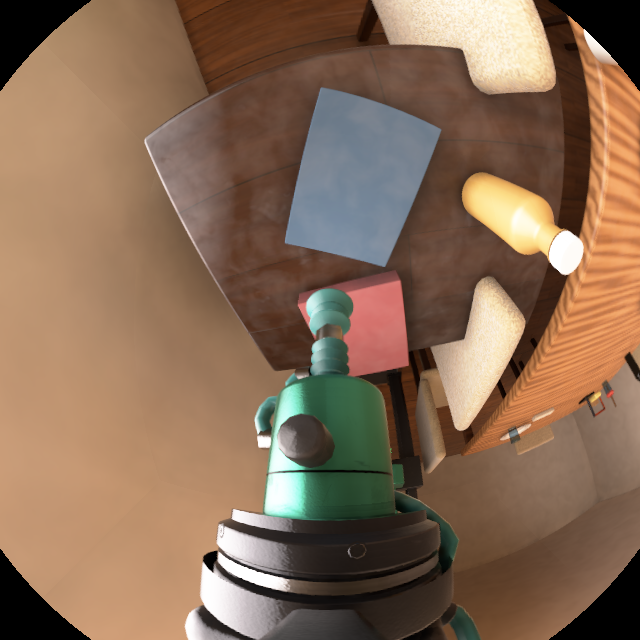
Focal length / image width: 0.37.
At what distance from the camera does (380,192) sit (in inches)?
9.53

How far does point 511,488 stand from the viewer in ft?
10.512

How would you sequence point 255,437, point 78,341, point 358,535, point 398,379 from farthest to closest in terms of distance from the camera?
1. point 398,379
2. point 255,437
3. point 78,341
4. point 358,535

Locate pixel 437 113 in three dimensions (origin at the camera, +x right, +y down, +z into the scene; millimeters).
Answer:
(143, -251, 184)

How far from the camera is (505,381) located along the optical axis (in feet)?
6.814

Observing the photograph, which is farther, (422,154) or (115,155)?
(115,155)

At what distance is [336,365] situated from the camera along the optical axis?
0.296ft

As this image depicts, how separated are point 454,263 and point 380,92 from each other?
0.897 ft

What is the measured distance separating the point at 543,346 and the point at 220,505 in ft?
3.535

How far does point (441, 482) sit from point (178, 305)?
608.6 centimetres

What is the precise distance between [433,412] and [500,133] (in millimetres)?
1049

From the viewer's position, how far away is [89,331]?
0.251m

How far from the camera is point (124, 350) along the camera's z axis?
0.319m

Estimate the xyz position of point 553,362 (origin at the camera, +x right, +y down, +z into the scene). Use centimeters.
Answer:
(87.4, 15.9, 56.9)

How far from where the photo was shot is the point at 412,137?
0.192 m

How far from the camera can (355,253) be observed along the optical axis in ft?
0.984

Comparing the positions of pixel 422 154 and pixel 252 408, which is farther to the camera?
pixel 252 408

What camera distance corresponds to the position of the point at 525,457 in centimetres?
354.6

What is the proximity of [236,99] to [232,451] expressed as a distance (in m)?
0.742

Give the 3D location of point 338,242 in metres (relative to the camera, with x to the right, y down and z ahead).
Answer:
(0.024, -0.099, 0.290)

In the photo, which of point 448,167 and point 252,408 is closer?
point 448,167

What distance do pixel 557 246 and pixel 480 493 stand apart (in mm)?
6288

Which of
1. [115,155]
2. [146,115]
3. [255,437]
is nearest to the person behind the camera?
[115,155]
